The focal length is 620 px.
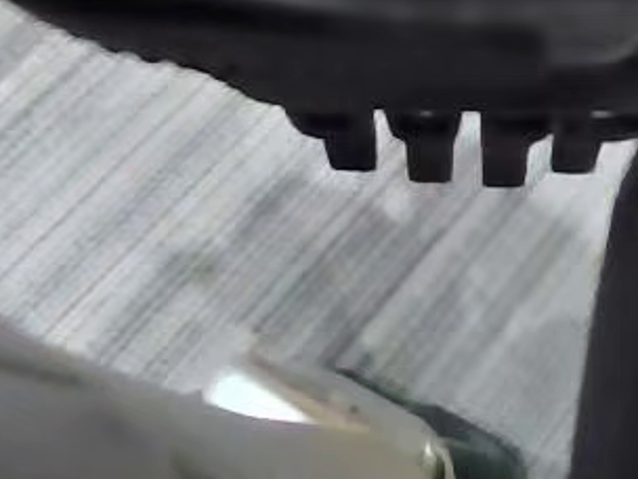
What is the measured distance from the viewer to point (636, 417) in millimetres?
48

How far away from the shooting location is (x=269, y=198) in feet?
2.020

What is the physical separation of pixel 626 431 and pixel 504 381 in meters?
0.544

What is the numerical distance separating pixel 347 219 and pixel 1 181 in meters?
0.324

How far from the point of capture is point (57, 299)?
645 mm

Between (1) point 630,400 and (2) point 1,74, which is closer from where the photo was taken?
(1) point 630,400

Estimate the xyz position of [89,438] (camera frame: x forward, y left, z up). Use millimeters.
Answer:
(118, 36, -32)

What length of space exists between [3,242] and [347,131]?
0.625 m

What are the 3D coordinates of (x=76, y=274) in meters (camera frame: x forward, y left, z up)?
(0.644, 0.213, -0.030)

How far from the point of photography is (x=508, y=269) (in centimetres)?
56.9

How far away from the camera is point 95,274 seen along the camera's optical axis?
64.1cm

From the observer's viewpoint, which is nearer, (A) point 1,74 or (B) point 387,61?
(B) point 387,61

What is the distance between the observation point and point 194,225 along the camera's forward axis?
0.627 metres

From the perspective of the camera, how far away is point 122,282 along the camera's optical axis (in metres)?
0.635

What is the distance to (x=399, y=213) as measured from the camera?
1.942 ft

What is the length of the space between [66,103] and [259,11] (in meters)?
0.666

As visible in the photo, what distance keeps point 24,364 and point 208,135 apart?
52.7cm

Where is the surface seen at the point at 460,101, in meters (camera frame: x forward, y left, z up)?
(0.067, -0.015, 0.015)

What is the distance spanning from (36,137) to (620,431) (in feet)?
2.253

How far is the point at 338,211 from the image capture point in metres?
0.603
